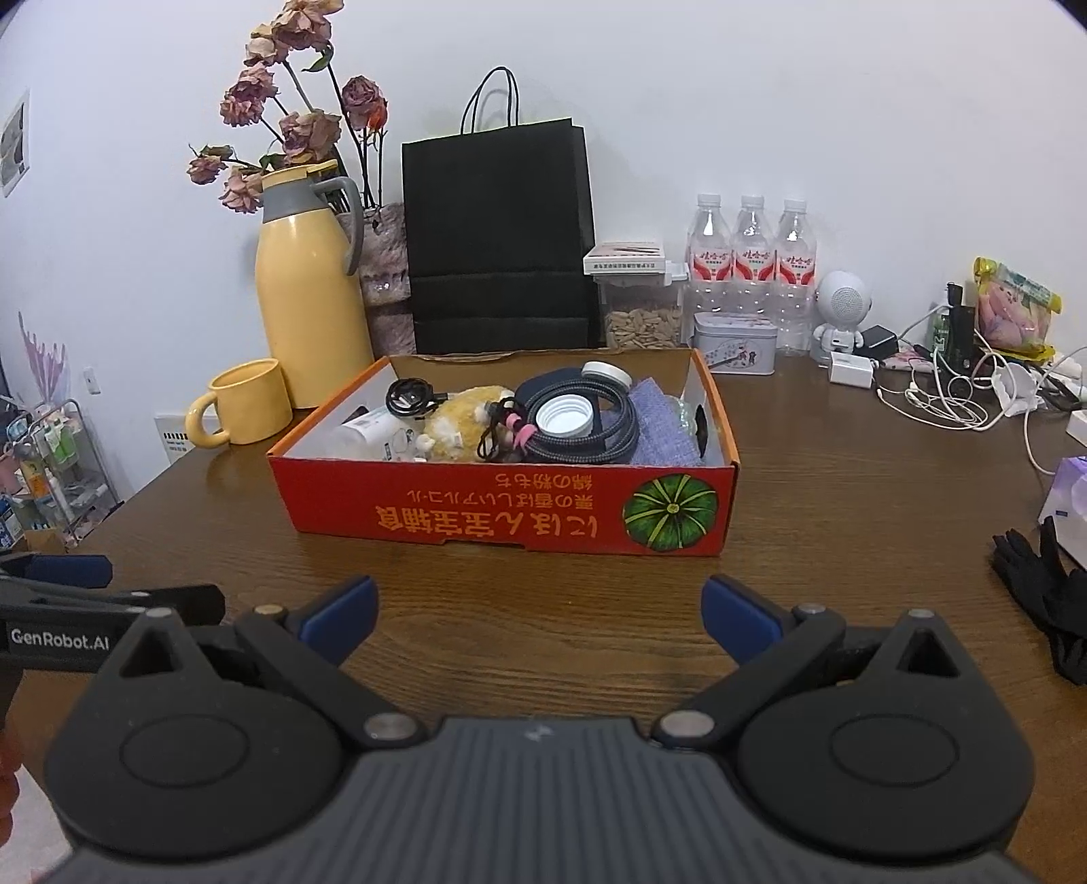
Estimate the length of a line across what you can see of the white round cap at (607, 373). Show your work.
True span ≈ 4.0 cm
Edge pixels: (584, 365), (633, 383)
Span in pixels = √((633 − 584)² + (383 − 365)²) = 52 px
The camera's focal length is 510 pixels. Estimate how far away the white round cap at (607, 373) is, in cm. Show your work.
Distance = focal length × true span / span in pixels = 510 × 4.0 / 52 = 39.2 cm
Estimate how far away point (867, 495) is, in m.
0.359
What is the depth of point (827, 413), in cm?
49.3
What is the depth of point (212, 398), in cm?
50.0
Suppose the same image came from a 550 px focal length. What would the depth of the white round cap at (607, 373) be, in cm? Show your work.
Distance = focal length × true span / span in pixels = 550 × 4.0 / 52 = 42.3 cm
